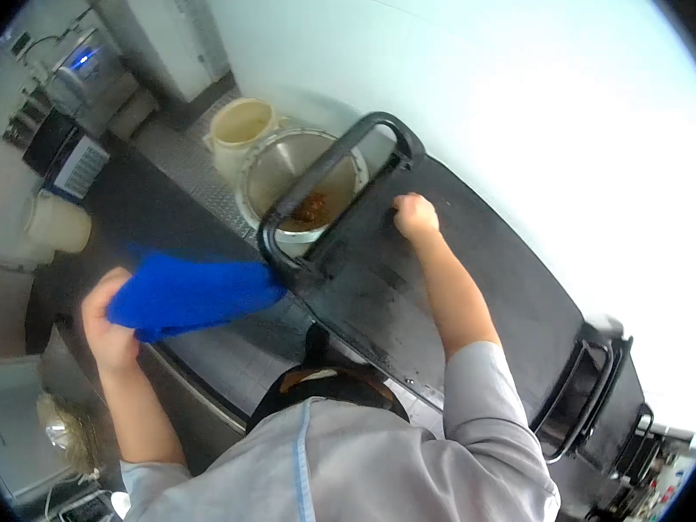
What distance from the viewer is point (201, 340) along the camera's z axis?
122.5 cm

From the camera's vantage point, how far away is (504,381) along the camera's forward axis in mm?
257

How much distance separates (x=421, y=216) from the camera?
49.2 centimetres

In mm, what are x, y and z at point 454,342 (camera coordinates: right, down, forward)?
(158, 121, 364)

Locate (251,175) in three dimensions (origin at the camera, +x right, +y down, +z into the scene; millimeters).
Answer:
(-290, -258, 746)

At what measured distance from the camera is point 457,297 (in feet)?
1.239

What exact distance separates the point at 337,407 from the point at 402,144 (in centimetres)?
58.1

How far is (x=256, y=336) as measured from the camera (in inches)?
49.47

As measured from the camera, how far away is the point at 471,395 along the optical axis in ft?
0.836

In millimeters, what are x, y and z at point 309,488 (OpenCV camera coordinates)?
(-31, 190, 162)

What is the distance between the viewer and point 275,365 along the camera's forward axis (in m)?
1.328

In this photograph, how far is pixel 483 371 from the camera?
0.273 meters

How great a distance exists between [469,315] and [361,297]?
10.54 inches

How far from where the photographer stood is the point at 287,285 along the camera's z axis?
0.562 m

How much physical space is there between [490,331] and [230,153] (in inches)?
36.29

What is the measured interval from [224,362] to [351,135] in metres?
1.292

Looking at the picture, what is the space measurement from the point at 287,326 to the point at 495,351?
117.4 centimetres
